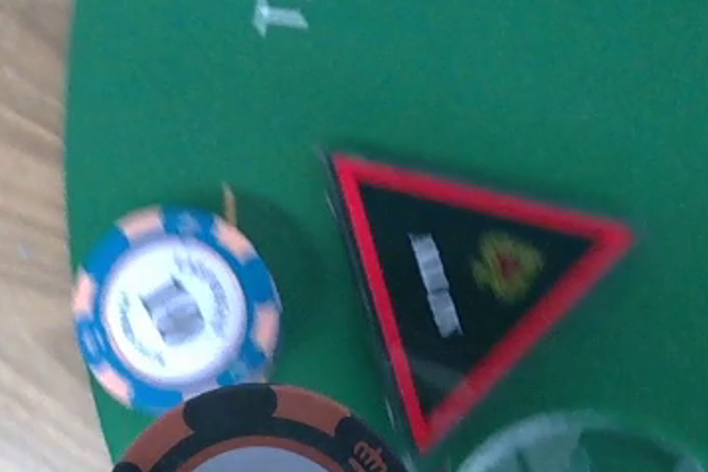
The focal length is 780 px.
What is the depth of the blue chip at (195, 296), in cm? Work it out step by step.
Actual span ≈ 4.0 cm
Edges: (78, 334), (270, 273)
Span in pixels = √((270 - 78)² + (334 - 273)²) = 201 px
Depth = focal length × actual span / span in pixels = 780 × 4.0 / 201 = 15.5 cm
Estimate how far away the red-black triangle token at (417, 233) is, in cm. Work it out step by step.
Actual span ≈ 5.5 cm
Edges: (337, 154), (532, 347)
Span in pixels = √((532 - 337)² + (347 - 154)²) = 274 px
Depth = focal length × actual span / span in pixels = 780 × 5.5 / 274 = 15.7 cm
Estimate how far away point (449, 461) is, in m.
0.161
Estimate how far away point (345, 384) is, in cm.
16.4
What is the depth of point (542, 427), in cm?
15.8
